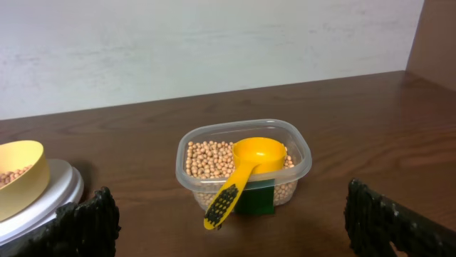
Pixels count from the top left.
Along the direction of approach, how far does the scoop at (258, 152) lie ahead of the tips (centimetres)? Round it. 19 cm or so.
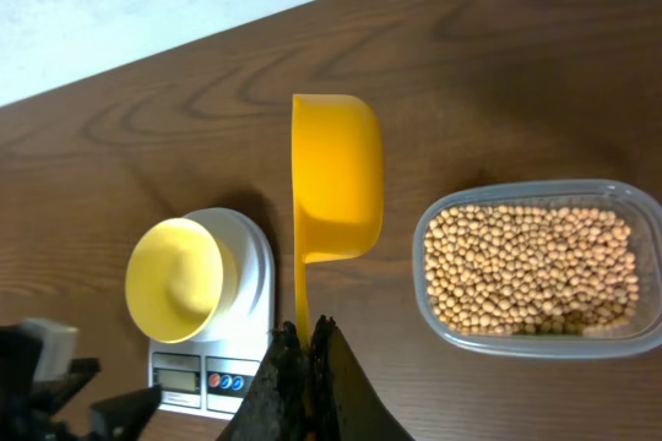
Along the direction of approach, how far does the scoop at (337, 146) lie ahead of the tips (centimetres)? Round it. 4 cm or so.
